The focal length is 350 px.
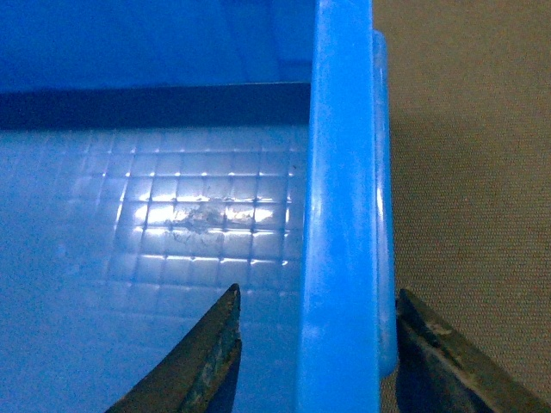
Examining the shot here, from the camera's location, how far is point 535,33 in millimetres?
292

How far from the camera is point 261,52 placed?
25.6 cm

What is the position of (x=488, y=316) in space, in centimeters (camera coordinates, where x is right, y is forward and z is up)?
(12.7, 21.1, -6.3)

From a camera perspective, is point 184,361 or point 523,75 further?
point 523,75

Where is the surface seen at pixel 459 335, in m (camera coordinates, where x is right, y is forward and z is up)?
(0.039, 0.076, -0.027)

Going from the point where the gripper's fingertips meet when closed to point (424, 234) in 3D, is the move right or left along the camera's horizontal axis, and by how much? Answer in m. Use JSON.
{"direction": "right", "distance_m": 0.088}

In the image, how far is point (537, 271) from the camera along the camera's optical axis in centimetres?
21.7

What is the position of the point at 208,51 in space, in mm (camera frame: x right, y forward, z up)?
(-54, 260, 123)

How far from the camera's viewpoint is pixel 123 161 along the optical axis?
0.283 meters

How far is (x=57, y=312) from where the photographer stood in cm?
24.5

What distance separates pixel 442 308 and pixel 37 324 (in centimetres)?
27.4

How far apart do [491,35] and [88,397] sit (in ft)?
1.354

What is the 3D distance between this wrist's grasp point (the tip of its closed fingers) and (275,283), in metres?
0.131

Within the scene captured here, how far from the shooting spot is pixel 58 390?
22.5 cm

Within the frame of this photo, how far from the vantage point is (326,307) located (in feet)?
0.233

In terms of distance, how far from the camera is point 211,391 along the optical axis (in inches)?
3.06

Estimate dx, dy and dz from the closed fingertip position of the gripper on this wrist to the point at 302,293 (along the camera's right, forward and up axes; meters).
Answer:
(-0.005, -0.028, 0.006)

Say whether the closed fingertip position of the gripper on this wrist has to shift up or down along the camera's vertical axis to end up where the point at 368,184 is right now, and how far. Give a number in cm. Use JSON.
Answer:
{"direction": "up", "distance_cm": 2.9}

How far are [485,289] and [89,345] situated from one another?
0.260 metres

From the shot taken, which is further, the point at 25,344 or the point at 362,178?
the point at 25,344

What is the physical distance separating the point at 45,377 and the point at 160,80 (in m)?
0.238

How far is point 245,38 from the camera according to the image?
0.244m

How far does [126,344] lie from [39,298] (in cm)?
8.0

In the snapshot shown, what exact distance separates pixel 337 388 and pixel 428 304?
0.575 ft

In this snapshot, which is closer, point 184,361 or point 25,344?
point 184,361
